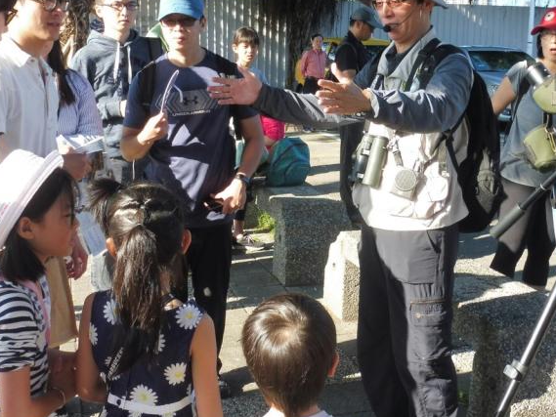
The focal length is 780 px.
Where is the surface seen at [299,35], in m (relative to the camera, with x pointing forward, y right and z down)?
(18.18, 0.51, -4.09)

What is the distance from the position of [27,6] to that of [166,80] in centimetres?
71

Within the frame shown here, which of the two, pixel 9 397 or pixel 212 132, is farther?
pixel 212 132

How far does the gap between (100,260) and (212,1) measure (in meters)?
15.8

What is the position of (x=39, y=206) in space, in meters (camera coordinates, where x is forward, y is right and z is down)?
(2.09, -0.64, -0.01)

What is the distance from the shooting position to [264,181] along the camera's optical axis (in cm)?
681

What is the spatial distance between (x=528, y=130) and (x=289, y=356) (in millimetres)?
2964

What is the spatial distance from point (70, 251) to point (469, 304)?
1.84 meters

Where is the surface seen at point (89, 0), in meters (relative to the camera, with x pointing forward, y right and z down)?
(6.47, -1.59, -1.75)

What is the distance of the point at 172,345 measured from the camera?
82.6 inches

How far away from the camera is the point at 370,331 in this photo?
326 centimetres

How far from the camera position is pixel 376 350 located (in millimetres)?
3270

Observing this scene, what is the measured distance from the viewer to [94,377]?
2.16 m

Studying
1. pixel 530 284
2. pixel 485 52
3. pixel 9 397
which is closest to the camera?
pixel 9 397

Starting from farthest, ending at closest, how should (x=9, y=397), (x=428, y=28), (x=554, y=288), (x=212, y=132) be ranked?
(x=212, y=132)
(x=428, y=28)
(x=554, y=288)
(x=9, y=397)

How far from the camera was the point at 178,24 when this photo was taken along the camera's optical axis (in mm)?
3386

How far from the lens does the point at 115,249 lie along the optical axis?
86.6 inches

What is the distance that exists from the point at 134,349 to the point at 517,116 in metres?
3.05

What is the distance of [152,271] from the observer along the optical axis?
2.08m

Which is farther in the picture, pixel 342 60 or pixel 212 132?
pixel 342 60

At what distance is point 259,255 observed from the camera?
21.0 feet

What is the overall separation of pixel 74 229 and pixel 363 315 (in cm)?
148
